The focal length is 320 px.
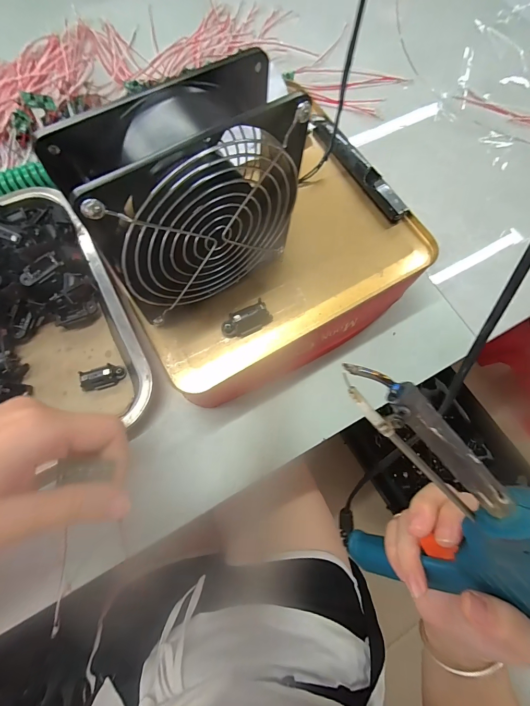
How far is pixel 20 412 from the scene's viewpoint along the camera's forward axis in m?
0.158

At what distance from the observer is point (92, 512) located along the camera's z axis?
164mm

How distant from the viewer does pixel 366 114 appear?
0.395m

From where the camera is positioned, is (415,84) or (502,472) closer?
(415,84)

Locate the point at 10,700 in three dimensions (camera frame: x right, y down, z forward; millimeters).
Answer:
(-448, 611, 565)

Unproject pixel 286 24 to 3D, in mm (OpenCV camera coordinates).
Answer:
(29, -450, 440)

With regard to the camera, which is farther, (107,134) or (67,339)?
(67,339)

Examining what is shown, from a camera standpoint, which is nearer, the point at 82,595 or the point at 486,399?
the point at 82,595

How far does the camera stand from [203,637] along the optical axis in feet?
1.133

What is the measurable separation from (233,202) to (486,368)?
127.9 cm

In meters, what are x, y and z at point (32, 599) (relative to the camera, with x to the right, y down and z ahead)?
(-0.168, 0.178, 0.233)

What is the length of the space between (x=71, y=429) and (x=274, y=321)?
0.144 m

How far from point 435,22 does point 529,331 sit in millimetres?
896

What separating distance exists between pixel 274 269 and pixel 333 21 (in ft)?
1.471

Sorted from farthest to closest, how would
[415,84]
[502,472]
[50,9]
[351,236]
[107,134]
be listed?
[502,472] > [50,9] > [415,84] > [351,236] > [107,134]

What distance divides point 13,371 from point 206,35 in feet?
1.565

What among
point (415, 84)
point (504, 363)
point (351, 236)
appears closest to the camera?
point (351, 236)

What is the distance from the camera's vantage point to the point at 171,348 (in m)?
0.231

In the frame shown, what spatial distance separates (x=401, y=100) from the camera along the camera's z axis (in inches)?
16.11

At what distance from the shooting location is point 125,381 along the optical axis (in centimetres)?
28.1

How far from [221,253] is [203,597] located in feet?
1.397

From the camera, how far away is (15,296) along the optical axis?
0.273 metres

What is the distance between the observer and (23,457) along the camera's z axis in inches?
5.81
